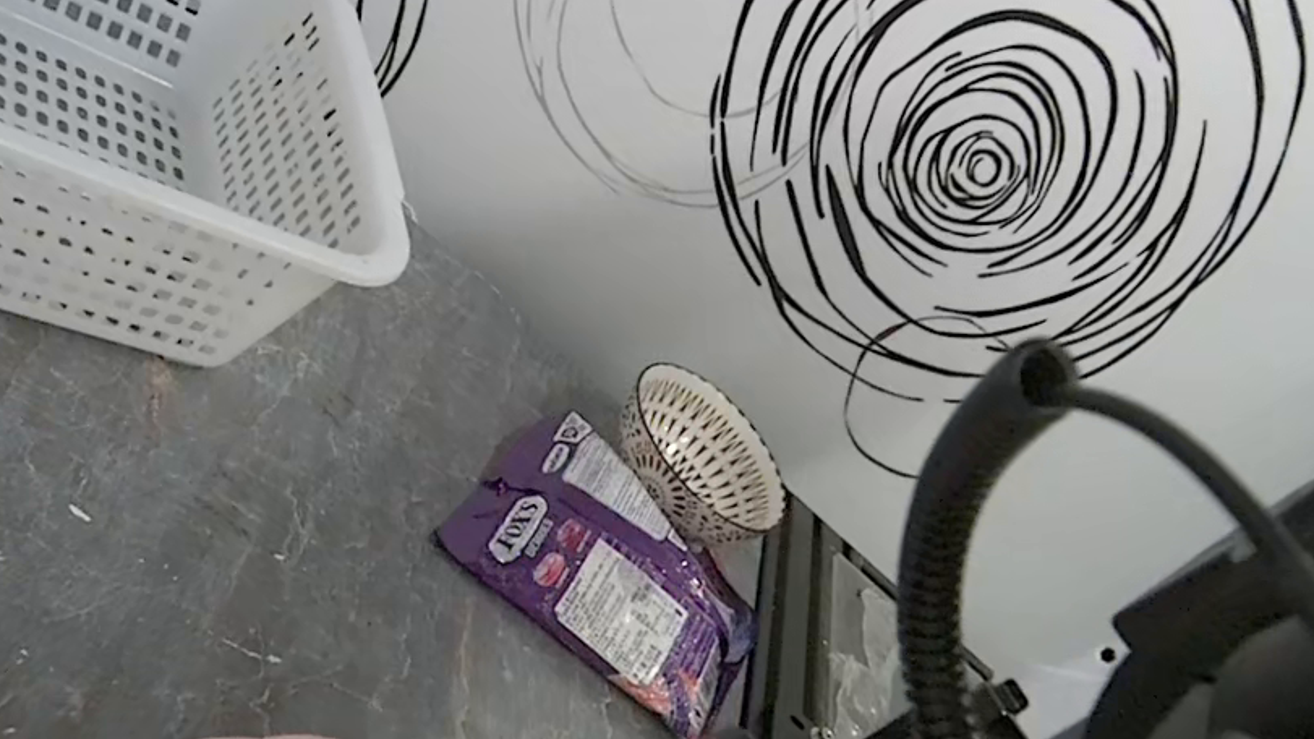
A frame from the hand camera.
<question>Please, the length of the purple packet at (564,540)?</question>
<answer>~6.5 in</answer>
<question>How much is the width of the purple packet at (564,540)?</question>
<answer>~3.5 in</answer>
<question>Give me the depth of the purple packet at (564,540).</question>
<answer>~21.6 in</answer>
